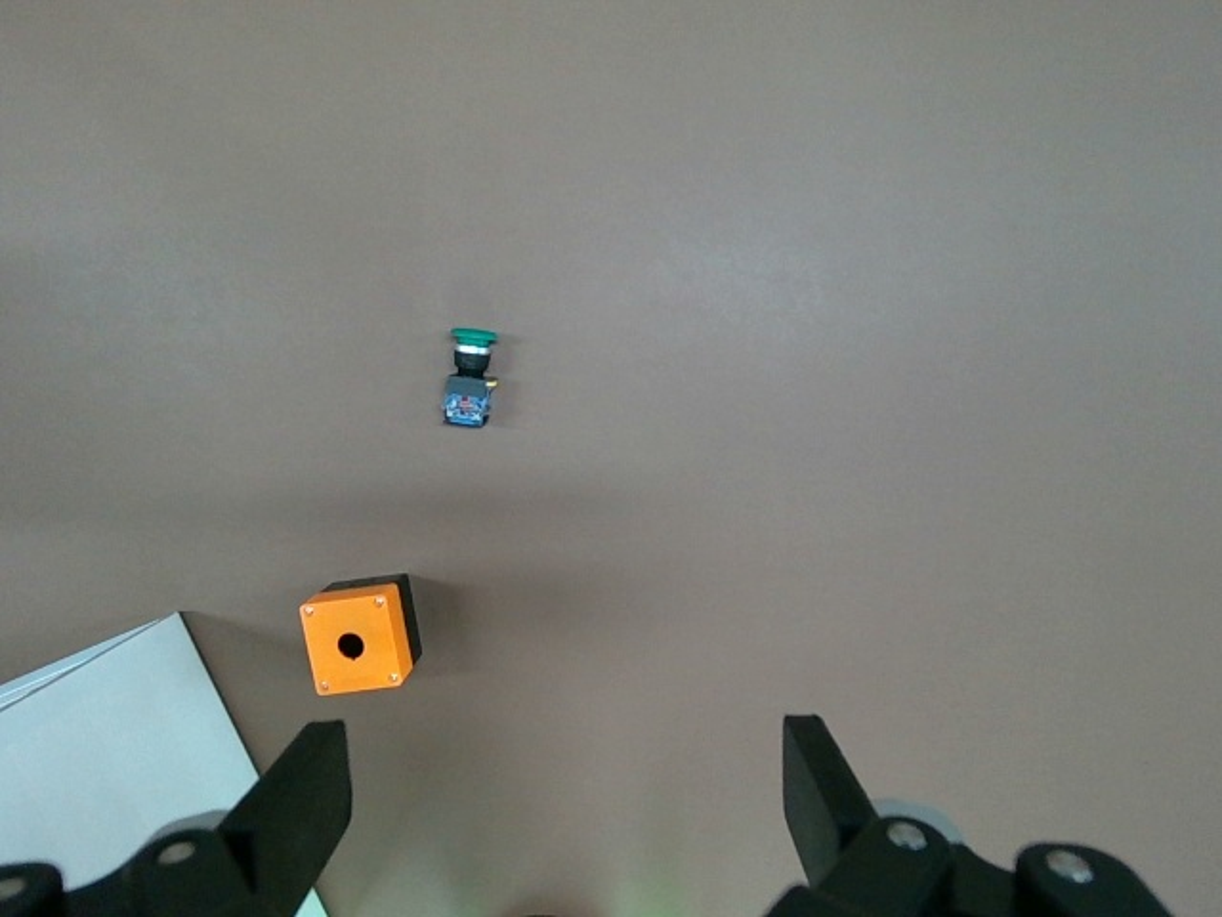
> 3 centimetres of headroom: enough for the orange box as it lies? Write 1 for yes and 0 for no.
0
